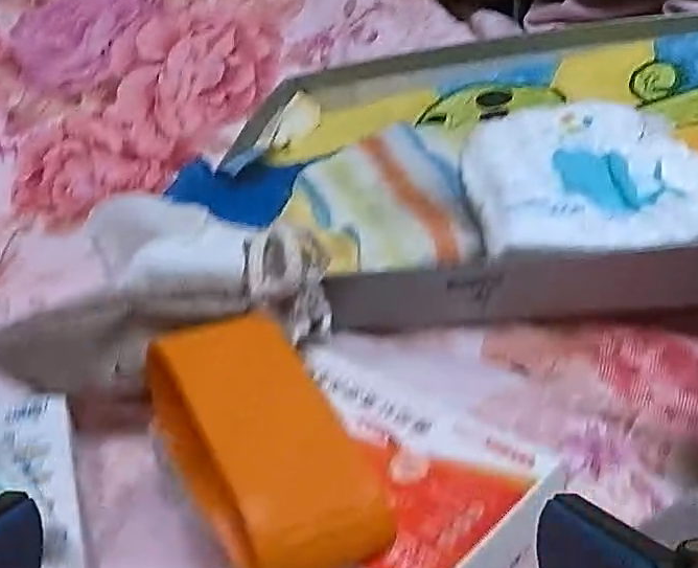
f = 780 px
Pixel (x=207, y=297) lies at roughly 28.7cm from the camera.
The photo places pixel (x=240, y=3) at a depth of 64.1cm.
The actual distance between pixel (x=418, y=368) and pixel (x=169, y=99) is close to 36.9cm.
By my estimate, pixel (x=169, y=99) is 59.6cm from the camera.
Going straight from pixel (x=207, y=297) to pixel (x=467, y=254) covers 12.0cm.
The distance separating pixel (x=240, y=3) and pixel (x=239, y=255) is roughly 39.8cm.
